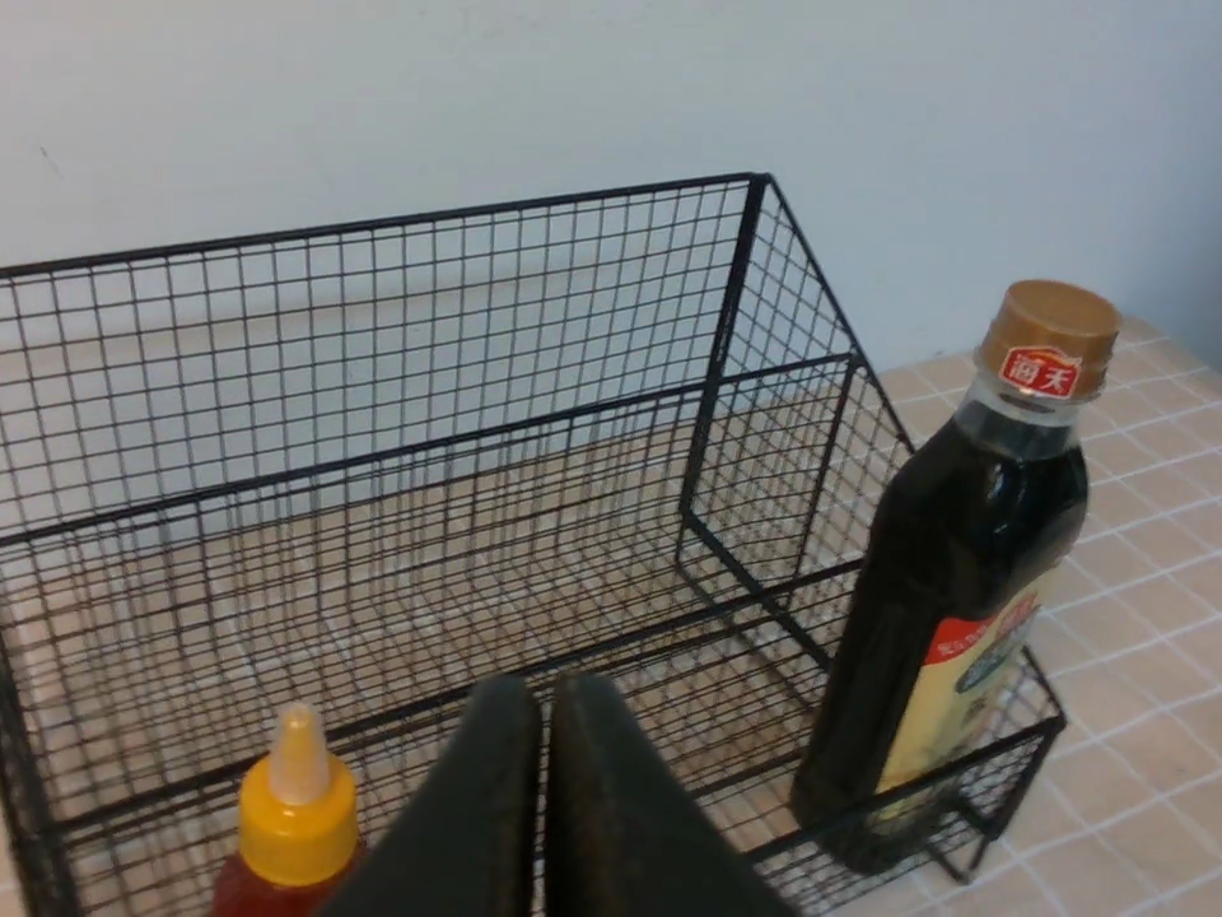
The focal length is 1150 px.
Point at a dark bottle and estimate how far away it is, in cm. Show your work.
Pixel: (980, 511)
Opposite edges: (872, 524), (1040, 603)
Size in pixels = √((1040 − 872)² + (603 − 524)²) = 186 px
Real size ≈ 6.8 cm
Depth = focal length × real size / size in pixels = 1150 × 6.8 / 186 = 42.0 cm
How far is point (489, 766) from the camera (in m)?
0.094
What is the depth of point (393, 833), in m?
0.084
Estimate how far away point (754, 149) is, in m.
0.653
